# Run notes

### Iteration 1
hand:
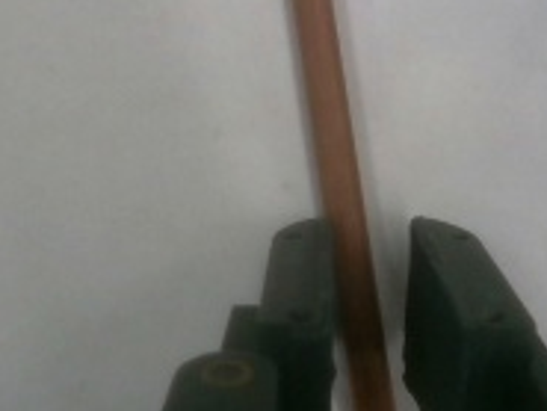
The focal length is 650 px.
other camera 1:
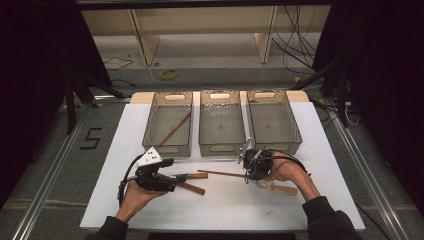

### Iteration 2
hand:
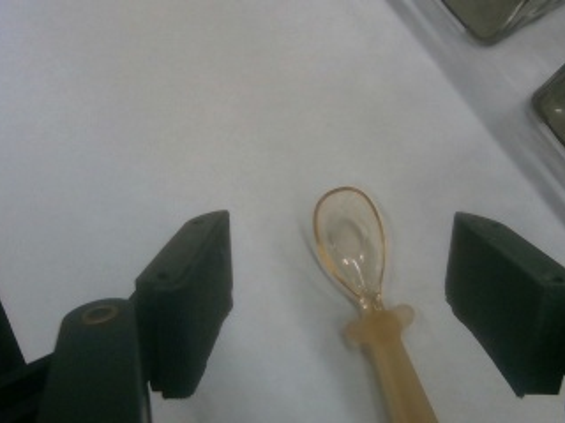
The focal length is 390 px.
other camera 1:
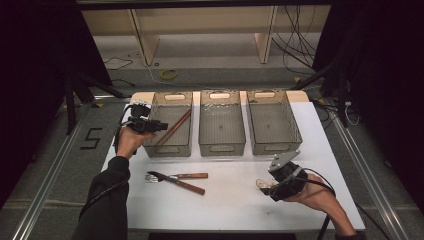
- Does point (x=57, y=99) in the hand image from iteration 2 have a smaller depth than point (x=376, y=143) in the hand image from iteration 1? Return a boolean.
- False
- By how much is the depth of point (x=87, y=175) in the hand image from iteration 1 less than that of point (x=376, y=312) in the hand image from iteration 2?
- 3.6 cm
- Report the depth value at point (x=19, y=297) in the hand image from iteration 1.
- Roughly 11.3 cm
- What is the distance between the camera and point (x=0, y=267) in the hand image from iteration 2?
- Roughly 16.2 cm
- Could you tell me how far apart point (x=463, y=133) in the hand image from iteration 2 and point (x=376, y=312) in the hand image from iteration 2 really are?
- Roughly 9.4 cm
